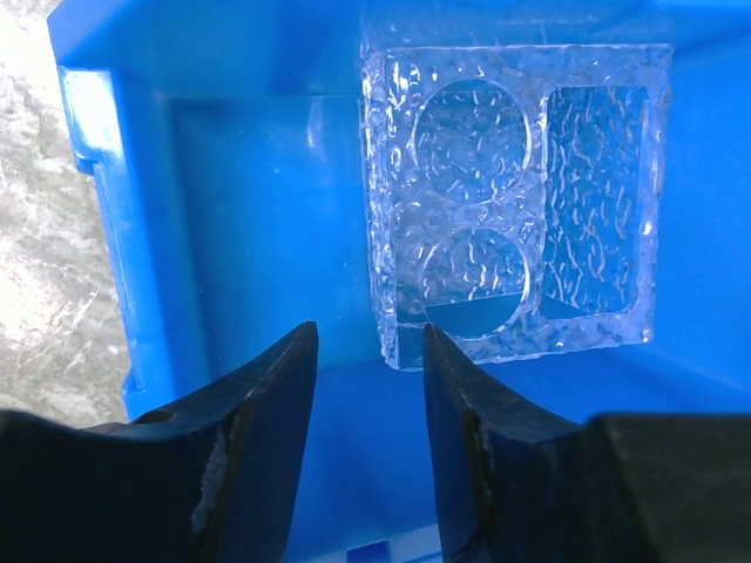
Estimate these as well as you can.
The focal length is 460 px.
Could you estimate how far the blue bin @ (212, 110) is from the fingertips of the gripper? I need it in centimetres.

11.7 centimetres.

